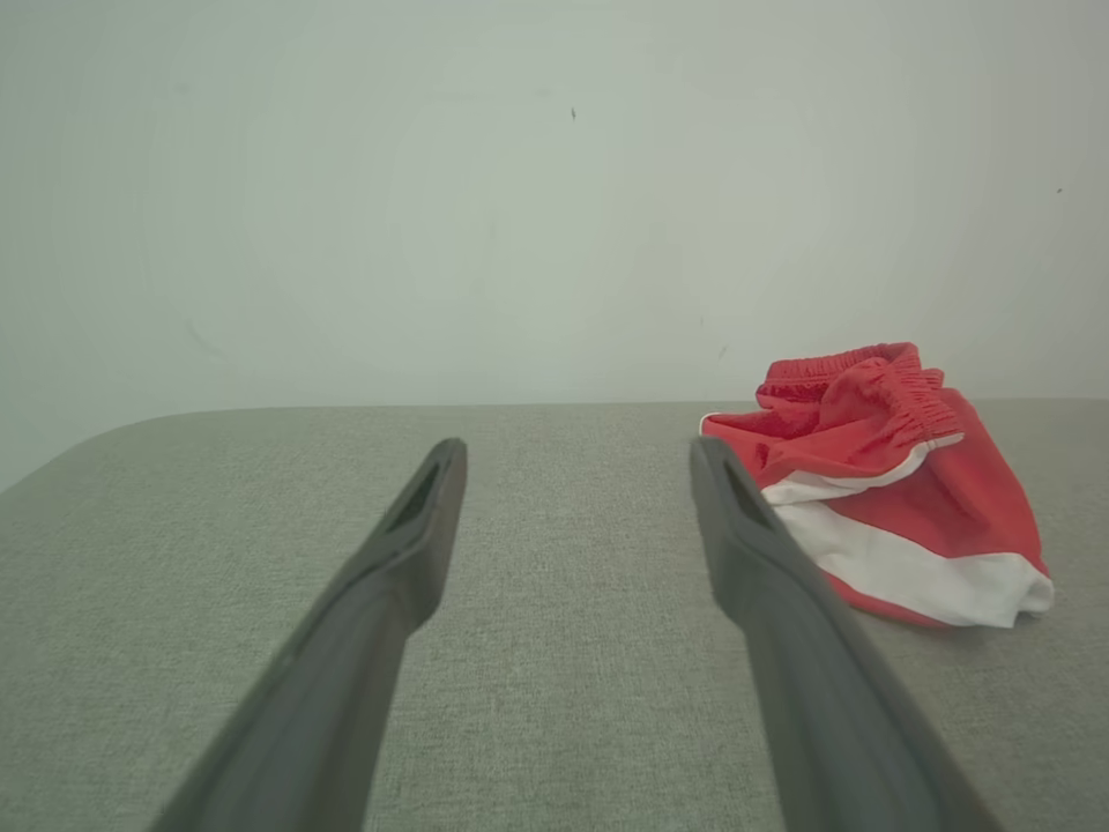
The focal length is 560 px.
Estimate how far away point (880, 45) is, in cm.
54.0
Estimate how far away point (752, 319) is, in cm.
65.2
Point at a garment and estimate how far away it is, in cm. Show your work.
Location: (877, 485)
Edges: (785, 359), (1012, 624)
Size in pixels = sqrt((1012 - 785)^2 + (624 - 359)^2) = 349 px
True size: about 19.2 cm
Depth = focal length * true size / size in pixels = 560 * 19.2 / 349 = 30.8 cm
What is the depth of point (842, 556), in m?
0.29
